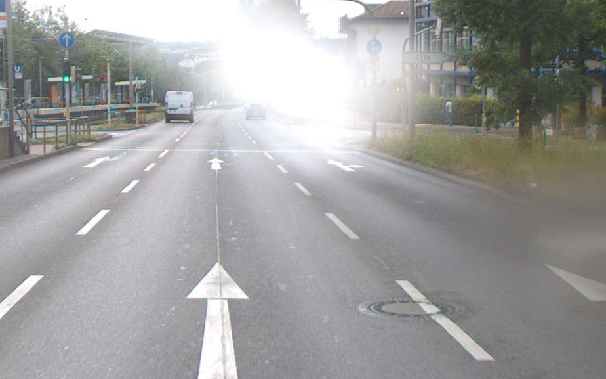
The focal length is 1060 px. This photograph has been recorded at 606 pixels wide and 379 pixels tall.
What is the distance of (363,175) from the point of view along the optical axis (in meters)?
22.6

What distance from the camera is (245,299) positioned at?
839 cm

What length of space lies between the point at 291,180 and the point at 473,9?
4947 millimetres

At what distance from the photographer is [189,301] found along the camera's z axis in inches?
326

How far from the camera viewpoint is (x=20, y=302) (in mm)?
7988

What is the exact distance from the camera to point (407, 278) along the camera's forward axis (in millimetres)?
9466

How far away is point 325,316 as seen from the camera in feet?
25.7

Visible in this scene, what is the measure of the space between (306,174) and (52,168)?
5606 millimetres

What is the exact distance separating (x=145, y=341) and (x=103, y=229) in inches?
236

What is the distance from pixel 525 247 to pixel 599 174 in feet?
26.1

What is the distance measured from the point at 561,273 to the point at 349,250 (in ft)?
7.64

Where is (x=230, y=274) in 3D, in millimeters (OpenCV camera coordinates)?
(-652, 722, 9499)

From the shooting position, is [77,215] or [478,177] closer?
[77,215]

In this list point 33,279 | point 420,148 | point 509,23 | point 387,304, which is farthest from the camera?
point 420,148

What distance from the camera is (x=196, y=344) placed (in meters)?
6.77

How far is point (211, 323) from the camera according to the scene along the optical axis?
7458 mm

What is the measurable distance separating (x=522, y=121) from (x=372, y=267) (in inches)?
521

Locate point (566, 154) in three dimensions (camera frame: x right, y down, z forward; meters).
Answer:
(4.80, -0.62, 19.64)

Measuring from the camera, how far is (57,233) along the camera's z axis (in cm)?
1213

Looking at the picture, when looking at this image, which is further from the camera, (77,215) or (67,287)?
(77,215)

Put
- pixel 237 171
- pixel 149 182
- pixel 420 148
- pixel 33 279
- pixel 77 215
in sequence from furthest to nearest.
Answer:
pixel 420 148
pixel 237 171
pixel 149 182
pixel 77 215
pixel 33 279

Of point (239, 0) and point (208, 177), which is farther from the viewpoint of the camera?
point (239, 0)

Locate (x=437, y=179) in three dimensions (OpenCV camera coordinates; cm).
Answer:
(270, -19, 2166)
